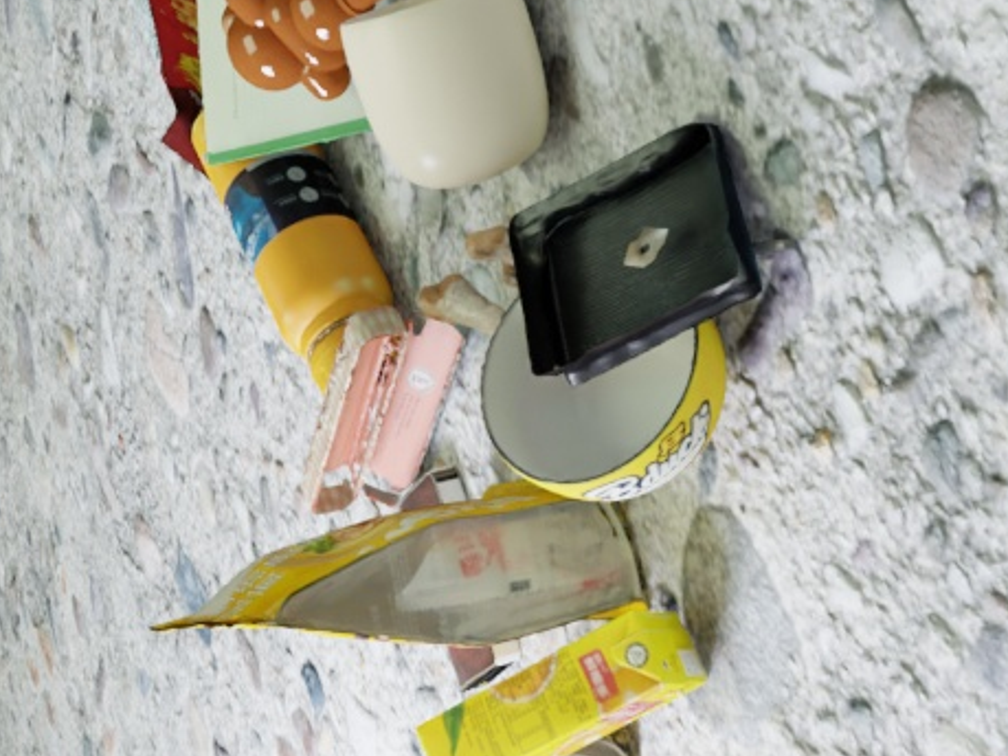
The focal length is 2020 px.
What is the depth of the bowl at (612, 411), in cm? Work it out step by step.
Opposite edges: (480, 394), (726, 394)
Actual size: about 11.5 cm
Apparent size = 726 - 480 = 246 px
Depth = focal length * actual size / apparent size = 2020 * 11.5 / 246 = 94.4 cm
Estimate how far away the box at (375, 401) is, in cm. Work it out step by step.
Opposite edges: (385, 316), (322, 515)
Actual size: about 12.7 cm
Apparent size = sqrt((385 - 322)^2 + (515 - 316)^2) = 209 px
Depth = focal length * actual size / apparent size = 2020 * 12.7 / 209 = 122.7 cm
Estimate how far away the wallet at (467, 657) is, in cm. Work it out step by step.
Opposite edges: (429, 469), (493, 678)
Actual size: about 13.3 cm
Apparent size = sqrt((493 - 429)^2 + (678 - 469)^2) = 219 px
Depth = focal length * actual size / apparent size = 2020 * 13.3 / 219 = 122.7 cm
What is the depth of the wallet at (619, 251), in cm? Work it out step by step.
Opposite edges: (520, 307), (740, 200)
Actual size: about 11.1 cm
Apparent size = sqrt((740 - 520)^2 + (307 - 200)^2) = 245 px
Depth = focal length * actual size / apparent size = 2020 * 11.1 / 245 = 91.5 cm
